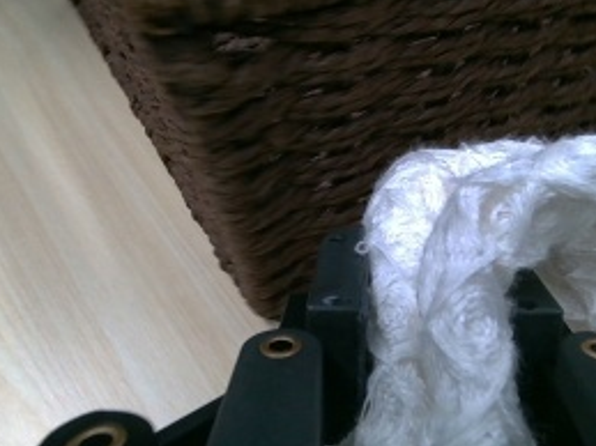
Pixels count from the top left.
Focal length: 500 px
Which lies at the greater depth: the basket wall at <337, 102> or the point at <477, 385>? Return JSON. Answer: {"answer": "basket wall at <337, 102>"}
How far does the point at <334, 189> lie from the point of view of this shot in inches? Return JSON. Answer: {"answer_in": 5.7}
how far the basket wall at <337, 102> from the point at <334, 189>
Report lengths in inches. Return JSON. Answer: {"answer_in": 1.1}
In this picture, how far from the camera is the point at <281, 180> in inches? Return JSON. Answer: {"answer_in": 5.3}
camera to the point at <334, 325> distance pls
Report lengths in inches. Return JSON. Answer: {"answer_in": 2.9}
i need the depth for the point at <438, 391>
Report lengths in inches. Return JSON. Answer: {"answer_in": 2.7}
